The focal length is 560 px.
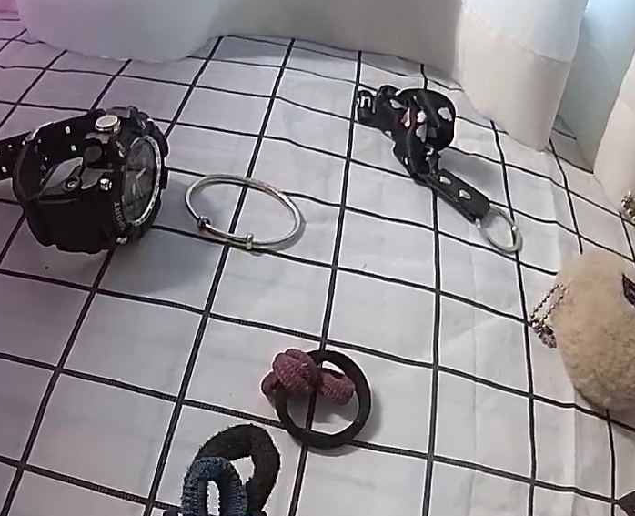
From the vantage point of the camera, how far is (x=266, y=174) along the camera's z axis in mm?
275

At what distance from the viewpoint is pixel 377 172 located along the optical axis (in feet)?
0.971

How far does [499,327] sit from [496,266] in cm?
3.7

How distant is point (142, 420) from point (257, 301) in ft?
0.224

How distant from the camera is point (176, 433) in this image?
0.593 ft

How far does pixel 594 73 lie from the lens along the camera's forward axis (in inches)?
14.04

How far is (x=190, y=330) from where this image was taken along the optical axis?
0.686 feet

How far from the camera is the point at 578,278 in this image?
0.230m

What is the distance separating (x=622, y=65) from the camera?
317mm

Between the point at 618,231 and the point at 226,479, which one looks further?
the point at 618,231

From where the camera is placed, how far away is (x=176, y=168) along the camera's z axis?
0.266 m

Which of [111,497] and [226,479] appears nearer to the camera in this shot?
[226,479]

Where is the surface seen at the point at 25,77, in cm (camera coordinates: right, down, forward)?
(-17.1, -12.1, 30.0)

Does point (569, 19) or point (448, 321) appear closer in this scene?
point (448, 321)

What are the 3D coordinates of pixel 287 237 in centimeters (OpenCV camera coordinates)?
(-1.3, -0.9, 24.8)

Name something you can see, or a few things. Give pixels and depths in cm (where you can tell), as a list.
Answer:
- thin bracelet (244, 213)
- black watch (87, 181): 19.2 cm
- knotted hair tie (321, 382)

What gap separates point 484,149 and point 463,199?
68mm

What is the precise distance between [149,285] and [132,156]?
0.053 m
